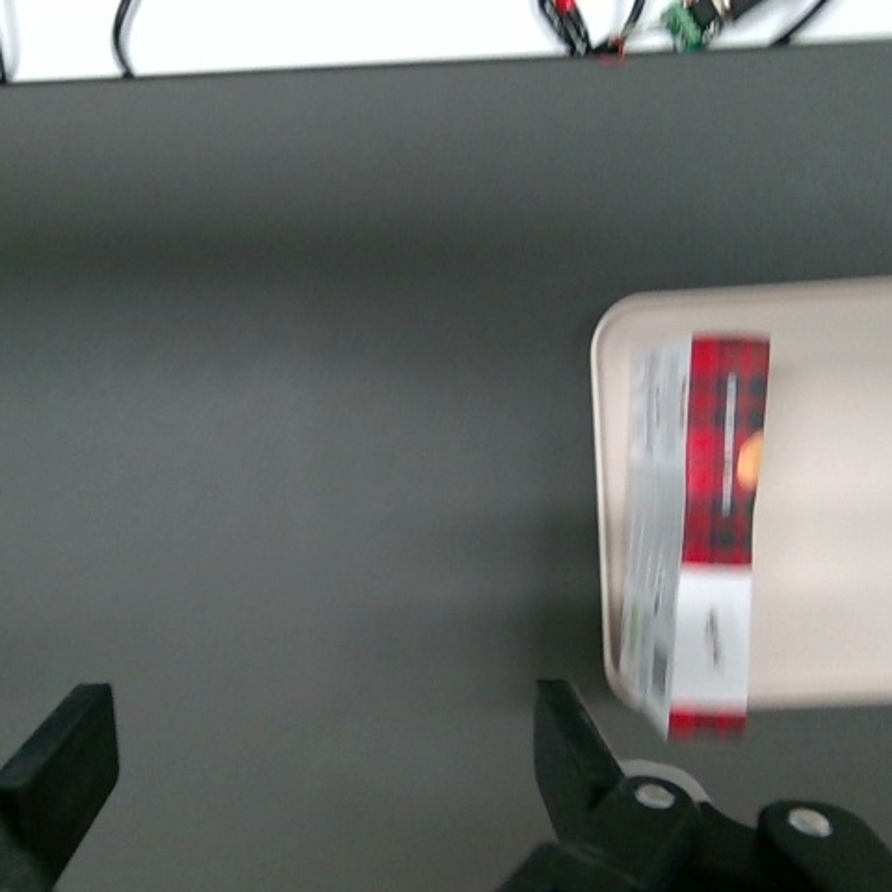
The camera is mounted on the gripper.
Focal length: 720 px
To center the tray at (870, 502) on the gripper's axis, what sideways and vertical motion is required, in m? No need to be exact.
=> right by 0.33 m and down by 0.03 m
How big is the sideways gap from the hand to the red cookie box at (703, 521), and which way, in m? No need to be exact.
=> right by 0.18 m
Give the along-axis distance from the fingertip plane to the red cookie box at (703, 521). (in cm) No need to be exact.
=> 20 cm
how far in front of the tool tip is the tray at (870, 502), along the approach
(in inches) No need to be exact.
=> 12 in
